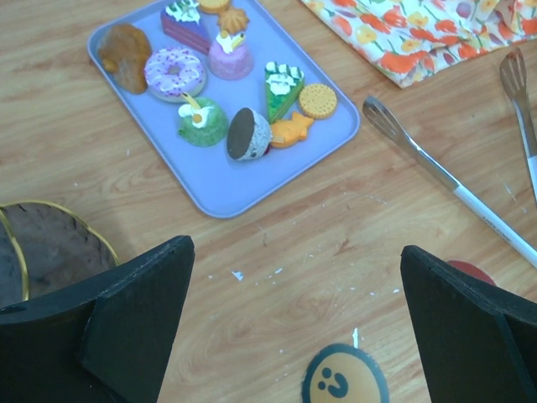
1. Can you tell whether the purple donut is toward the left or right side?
left
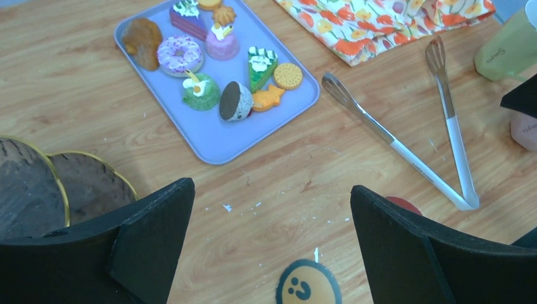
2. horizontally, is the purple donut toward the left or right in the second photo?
left
